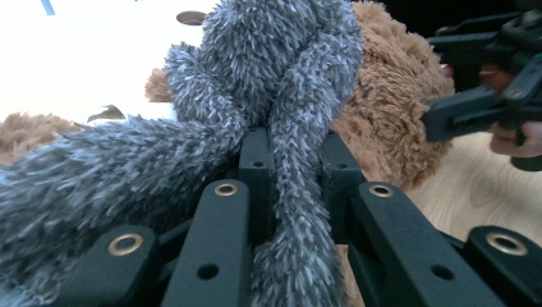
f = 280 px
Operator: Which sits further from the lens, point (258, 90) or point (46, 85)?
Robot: point (46, 85)
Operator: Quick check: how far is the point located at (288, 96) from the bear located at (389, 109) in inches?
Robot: 3.4in
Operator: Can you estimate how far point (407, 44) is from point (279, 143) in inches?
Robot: 5.3in
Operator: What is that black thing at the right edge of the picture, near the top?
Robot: It looks like another black mechanical gripper, with a hand partly visible by it.
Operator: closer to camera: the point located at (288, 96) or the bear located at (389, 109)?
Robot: the point located at (288, 96)
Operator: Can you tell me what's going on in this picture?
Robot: A black robotic gripper is close up against fluffy gray material, with curly brown plush behind it and another black gripper at the right over a light wood-look surface.
